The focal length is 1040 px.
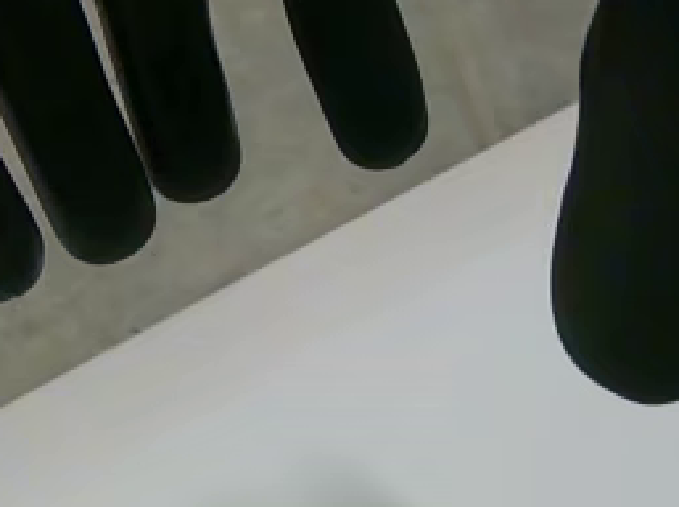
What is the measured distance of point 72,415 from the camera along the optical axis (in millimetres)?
455

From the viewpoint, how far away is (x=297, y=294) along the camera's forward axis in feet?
1.584

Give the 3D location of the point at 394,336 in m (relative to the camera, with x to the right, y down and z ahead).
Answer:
(0.020, 0.030, 0.375)

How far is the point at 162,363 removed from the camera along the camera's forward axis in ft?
1.561

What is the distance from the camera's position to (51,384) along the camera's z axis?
20.63 inches

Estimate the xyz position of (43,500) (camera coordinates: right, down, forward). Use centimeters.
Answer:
(-10.9, 9.1, 37.2)

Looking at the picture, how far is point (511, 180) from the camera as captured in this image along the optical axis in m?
0.510

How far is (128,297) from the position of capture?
1.776ft

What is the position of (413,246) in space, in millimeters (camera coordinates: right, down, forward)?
(33, -2, 477)

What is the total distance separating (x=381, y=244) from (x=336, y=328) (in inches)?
3.71

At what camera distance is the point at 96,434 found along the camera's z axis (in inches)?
16.42

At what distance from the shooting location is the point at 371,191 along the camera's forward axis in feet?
1.886

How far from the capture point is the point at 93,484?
1.203 feet
